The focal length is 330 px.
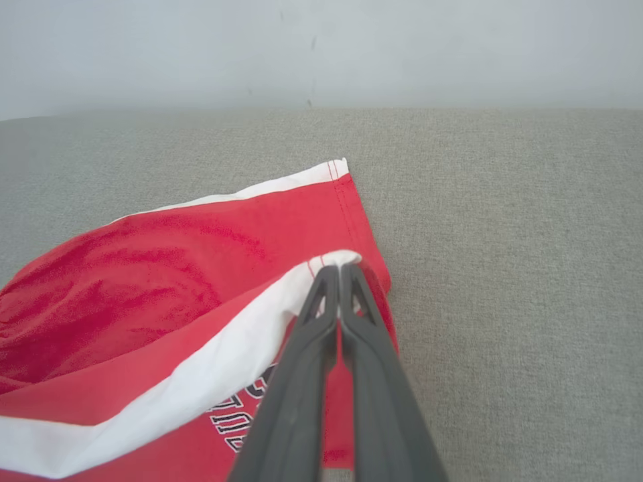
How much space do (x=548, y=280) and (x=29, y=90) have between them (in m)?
0.908

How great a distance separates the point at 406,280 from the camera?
9.21 inches

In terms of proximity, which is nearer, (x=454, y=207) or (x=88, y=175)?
(x=454, y=207)

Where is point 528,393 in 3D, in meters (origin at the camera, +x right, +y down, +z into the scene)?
(0.128, 0.094, 0.182)

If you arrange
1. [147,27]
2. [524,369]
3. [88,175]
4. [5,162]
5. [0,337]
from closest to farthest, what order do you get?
1. [524,369]
2. [0,337]
3. [88,175]
4. [5,162]
5. [147,27]

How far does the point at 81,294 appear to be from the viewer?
0.252 metres

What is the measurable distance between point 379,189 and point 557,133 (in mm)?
173

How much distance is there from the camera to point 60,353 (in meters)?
0.242

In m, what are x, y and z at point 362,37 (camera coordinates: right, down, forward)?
(0.056, -0.269, 0.444)

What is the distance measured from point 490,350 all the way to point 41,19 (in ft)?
2.482

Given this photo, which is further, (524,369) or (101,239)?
(101,239)

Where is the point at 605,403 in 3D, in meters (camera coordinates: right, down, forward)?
(0.172, 0.098, 0.171)

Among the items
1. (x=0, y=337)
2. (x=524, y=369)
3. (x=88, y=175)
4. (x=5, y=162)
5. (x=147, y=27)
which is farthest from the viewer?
(x=147, y=27)

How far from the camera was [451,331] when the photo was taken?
21.0cm

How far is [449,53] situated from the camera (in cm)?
43.0

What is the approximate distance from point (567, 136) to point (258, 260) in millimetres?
293

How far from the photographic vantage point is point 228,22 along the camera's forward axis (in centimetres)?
47.2

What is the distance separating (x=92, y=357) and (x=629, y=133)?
0.478 m

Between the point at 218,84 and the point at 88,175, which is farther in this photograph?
the point at 218,84

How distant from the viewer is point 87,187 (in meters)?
0.359

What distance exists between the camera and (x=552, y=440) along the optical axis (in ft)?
0.552

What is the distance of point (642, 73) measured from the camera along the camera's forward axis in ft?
1.243

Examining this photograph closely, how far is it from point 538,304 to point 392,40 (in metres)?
0.387
